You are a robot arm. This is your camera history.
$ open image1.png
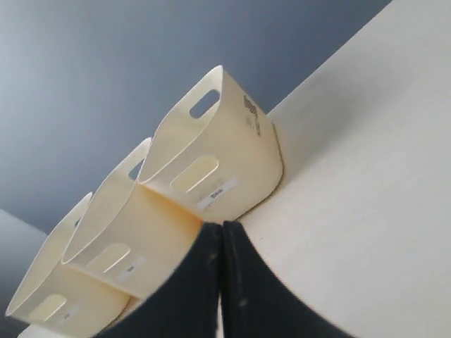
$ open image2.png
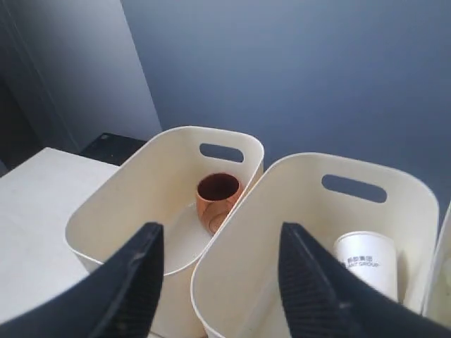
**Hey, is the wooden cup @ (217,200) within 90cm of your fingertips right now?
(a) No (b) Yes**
(b)

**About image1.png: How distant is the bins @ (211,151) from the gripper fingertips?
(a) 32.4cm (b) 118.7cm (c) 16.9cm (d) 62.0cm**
(a)

